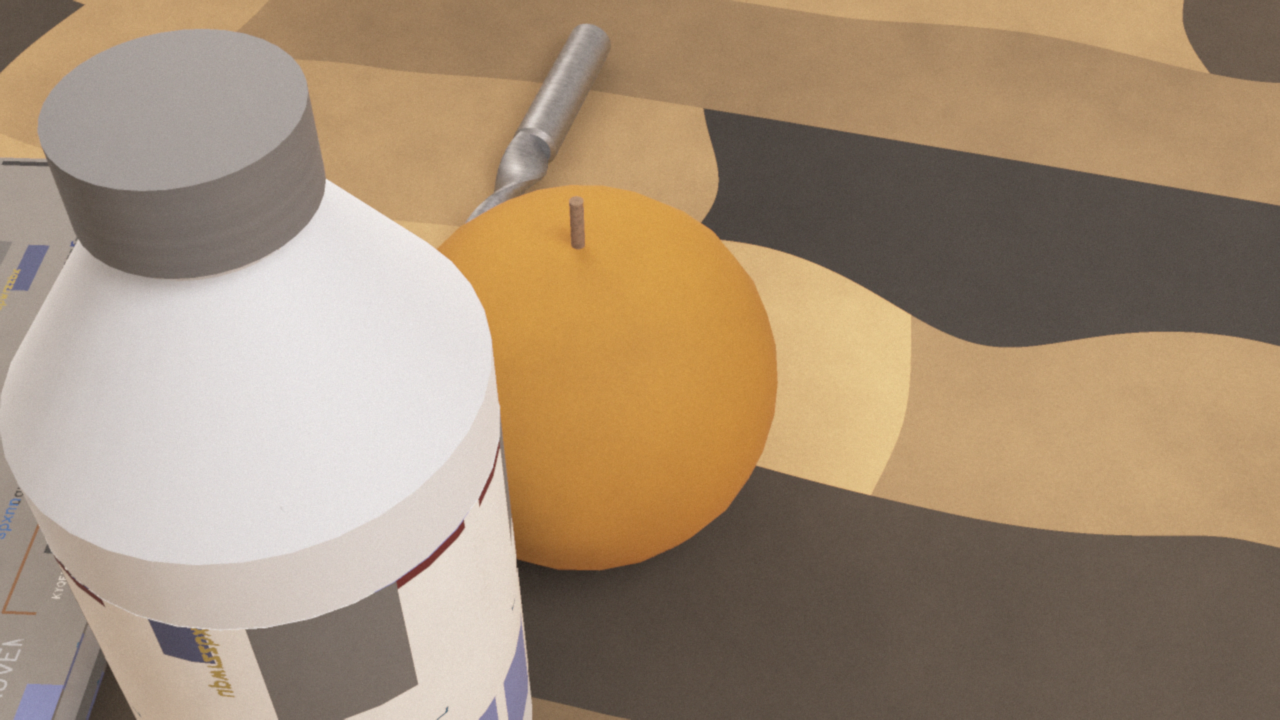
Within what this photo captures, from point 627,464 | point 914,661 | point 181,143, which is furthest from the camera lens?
point 914,661

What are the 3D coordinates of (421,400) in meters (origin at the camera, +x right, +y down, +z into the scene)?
(-0.028, 0.005, 0.184)

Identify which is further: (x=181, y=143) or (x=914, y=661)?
(x=914, y=661)

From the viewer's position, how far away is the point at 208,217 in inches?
6.26

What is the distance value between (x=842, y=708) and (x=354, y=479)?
13.0 centimetres

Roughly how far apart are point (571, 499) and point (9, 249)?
167mm

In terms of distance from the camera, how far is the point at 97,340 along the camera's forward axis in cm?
17.2

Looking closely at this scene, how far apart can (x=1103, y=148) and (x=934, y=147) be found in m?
0.045

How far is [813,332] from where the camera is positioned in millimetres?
339

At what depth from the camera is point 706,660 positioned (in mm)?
280

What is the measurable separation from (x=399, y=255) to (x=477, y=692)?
75mm

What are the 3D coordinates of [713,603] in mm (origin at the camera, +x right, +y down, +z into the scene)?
(15, 48, 288)

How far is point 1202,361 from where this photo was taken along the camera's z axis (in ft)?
1.092

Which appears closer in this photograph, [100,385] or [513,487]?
[100,385]

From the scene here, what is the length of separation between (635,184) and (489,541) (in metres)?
0.182

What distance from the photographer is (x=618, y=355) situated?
247 millimetres

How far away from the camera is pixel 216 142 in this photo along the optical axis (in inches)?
6.32

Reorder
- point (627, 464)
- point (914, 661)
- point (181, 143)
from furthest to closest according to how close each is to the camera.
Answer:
1. point (914, 661)
2. point (627, 464)
3. point (181, 143)

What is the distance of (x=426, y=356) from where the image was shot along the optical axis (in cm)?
18.6

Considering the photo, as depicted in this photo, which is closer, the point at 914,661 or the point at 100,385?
the point at 100,385

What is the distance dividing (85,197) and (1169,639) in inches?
8.56

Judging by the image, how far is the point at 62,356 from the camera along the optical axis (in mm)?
177

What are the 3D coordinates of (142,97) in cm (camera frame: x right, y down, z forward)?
(-5.7, -3.0, 16.6)
